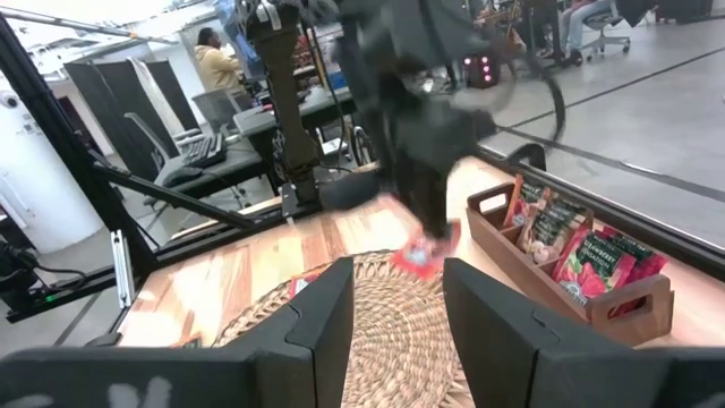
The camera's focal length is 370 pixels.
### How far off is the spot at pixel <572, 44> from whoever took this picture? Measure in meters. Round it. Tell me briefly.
4.3 m.

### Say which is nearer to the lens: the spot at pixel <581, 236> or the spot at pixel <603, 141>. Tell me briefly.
The spot at pixel <581, 236>, it seems.

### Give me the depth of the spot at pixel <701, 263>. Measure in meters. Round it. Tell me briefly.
0.4 m from the camera.

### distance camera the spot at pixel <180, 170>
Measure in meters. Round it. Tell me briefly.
About 1.1 m from the camera.

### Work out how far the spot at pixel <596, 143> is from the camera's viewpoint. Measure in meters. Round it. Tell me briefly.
2.6 m from the camera.

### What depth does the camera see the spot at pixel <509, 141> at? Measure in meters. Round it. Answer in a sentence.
The depth is 3.2 m.

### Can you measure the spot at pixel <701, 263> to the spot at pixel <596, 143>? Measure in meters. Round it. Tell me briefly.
Roughly 2.7 m in a straight line.

